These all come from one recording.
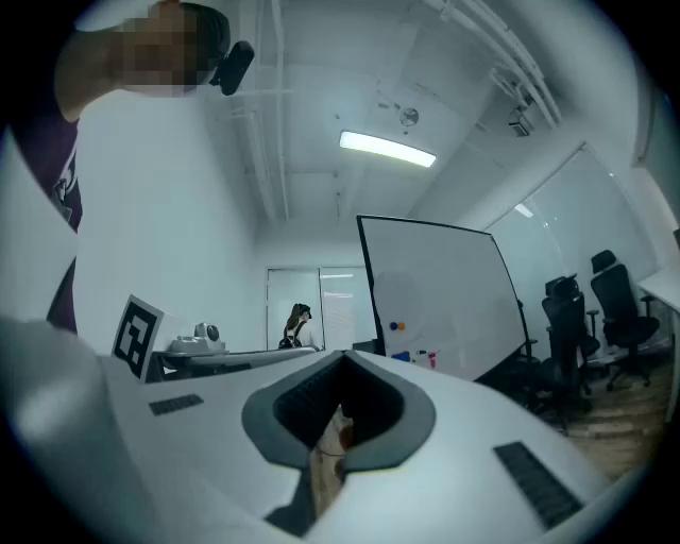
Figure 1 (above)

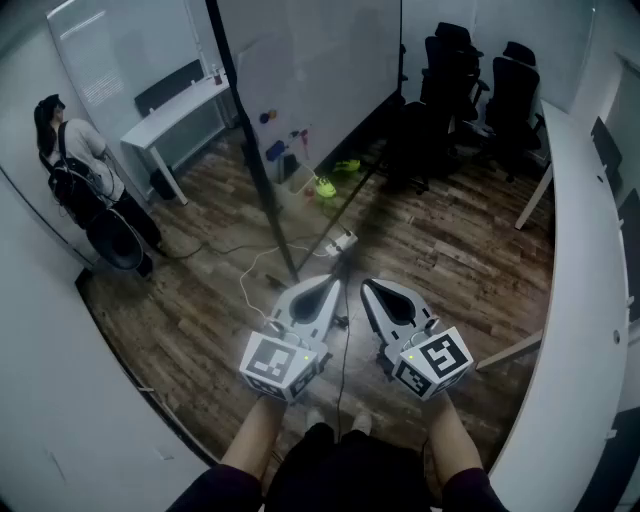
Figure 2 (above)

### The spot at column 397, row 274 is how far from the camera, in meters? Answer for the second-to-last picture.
0.68 m

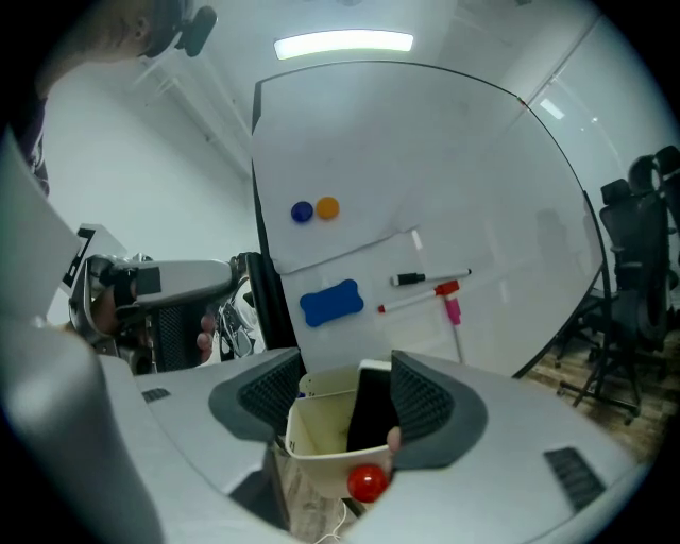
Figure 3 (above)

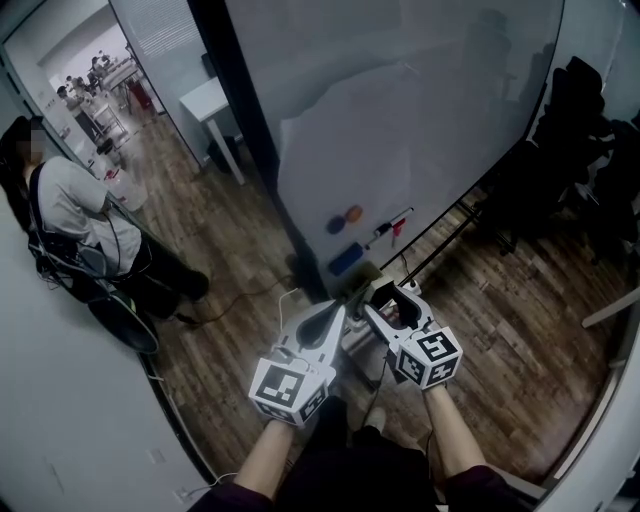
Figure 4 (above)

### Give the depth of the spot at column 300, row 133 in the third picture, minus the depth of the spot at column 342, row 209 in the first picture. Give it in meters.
-2.92 m

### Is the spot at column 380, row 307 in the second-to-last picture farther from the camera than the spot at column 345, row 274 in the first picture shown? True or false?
False

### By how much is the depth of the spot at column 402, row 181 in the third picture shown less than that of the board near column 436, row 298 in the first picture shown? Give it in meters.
0.47 m

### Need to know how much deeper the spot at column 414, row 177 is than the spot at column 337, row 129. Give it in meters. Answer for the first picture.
0.87 m

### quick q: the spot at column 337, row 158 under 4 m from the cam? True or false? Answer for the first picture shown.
True

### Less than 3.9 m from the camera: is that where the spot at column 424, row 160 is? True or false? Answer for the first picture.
True

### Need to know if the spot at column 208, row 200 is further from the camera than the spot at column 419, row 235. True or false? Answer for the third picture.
True

